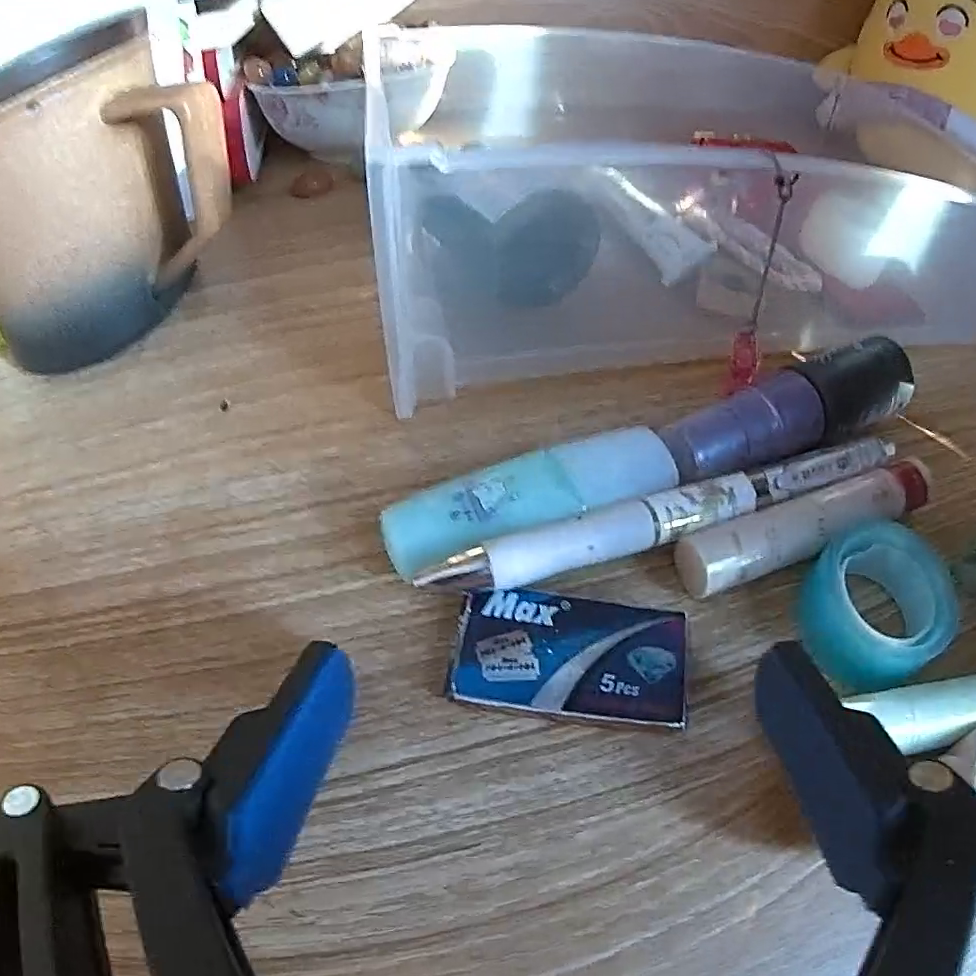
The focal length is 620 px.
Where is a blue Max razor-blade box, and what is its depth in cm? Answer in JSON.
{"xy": [534, 652], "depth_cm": 12.1}
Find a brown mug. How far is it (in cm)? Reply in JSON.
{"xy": [90, 245], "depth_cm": 13.8}
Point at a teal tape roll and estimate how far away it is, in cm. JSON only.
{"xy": [884, 552], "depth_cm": 13.6}
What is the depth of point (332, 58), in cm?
22.3
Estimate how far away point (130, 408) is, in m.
0.163
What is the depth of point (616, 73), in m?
0.237
